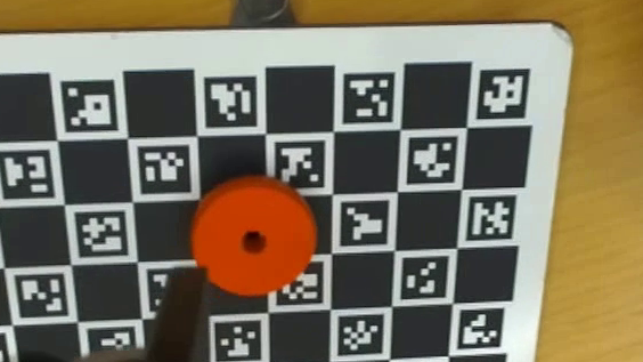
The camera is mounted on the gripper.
Operator: What is the distance between the camera and the checkered board at pixel (x=344, y=47) (metres)?
Robot: 0.237
Operator: Please determine how far apart point (x=71, y=345) and the checkered board at pixel (x=344, y=47) are. Give it in metres.
Robot: 0.126
Operator: Estimate how far from the lens point (x=117, y=138) is. Give it in metres.
Robot: 0.238
Operator: What is the depth value of point (x=293, y=196) (metres)?
Robot: 0.242
Operator: how far is it point (x=117, y=138) to point (x=384, y=1)
Give it in metres.
Robot: 0.090
Operator: Looking at this photo, what's the depth of point (x=71, y=345) (metres)?
Robot: 0.261
Operator: I need the actual distance from point (x=494, y=167) to point (x=293, y=196), not the on-screen one. Give it in metres.
Robot: 0.063
